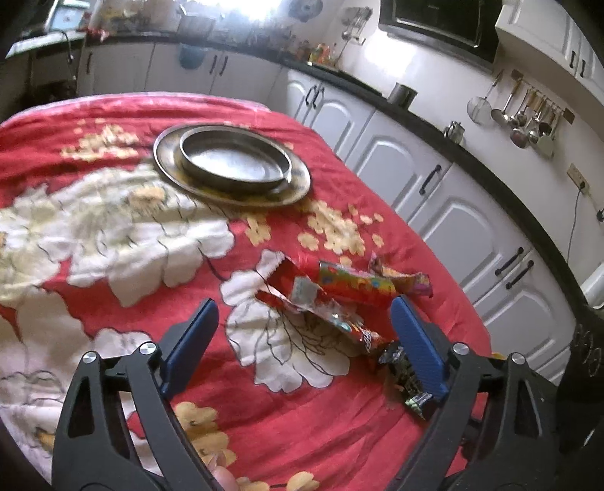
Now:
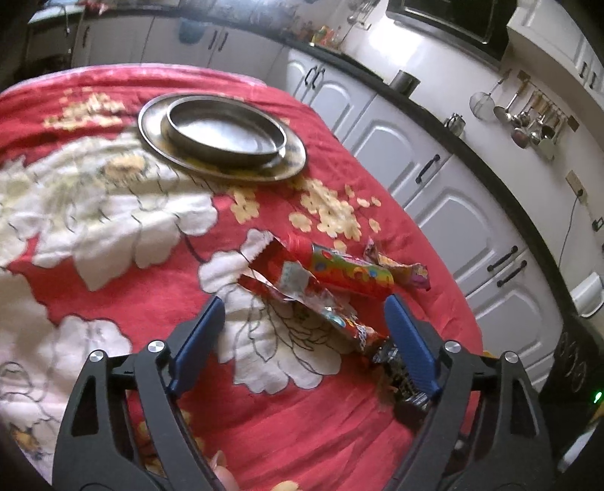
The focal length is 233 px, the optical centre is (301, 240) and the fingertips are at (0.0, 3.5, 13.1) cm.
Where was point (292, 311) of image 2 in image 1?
[304, 320]
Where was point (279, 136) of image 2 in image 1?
[284, 162]
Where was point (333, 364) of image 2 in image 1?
[342, 366]
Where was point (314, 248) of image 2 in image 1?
[321, 264]
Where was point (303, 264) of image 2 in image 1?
[312, 278]
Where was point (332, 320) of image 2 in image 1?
[339, 326]
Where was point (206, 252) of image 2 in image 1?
[226, 272]
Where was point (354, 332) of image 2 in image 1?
[359, 336]
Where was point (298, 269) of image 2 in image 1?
[307, 283]
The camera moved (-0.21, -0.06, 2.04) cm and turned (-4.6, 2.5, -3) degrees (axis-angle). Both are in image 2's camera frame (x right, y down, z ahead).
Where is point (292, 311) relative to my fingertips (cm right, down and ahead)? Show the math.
Same point in image 1: (304, 320)
Lens distortion: too large to triangulate
Depth: about 14.0 cm
Right of the camera = (x - centre x) * depth / focal length = (292 - 301) * 14.0 / 233 = -0.5 cm
Down from the camera = (y - centre y) * depth / focal length = (311 - 240) * 14.0 / 233 = 4.3 cm
From the fingertips = (right, down, depth) - fingertips = (-0.5, 4.3, 14.0) - (0.0, 3.5, 13.1) = (-0.5, 0.8, 0.9) cm
Between the fingers? maybe
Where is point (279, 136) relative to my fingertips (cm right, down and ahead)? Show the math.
Same point in image 1: (284, 162)
Lens distortion: small
With the camera's turn undone = (284, 162) rotated by (4.6, -2.5, 3) degrees = (278, 139)
Parallax in y = 139 - 136 = 3 px, too small to triangulate
Depth: about 25.4 cm
Right of the camera: about -2.7 cm
Down from the camera: about -12.2 cm
From the fingertips = (right, down, depth) - fingertips = (-2.7, -12.2, 25.4) - (0.0, 3.5, 13.1) = (-2.7, -15.7, 12.3) cm
Between the fingers? no
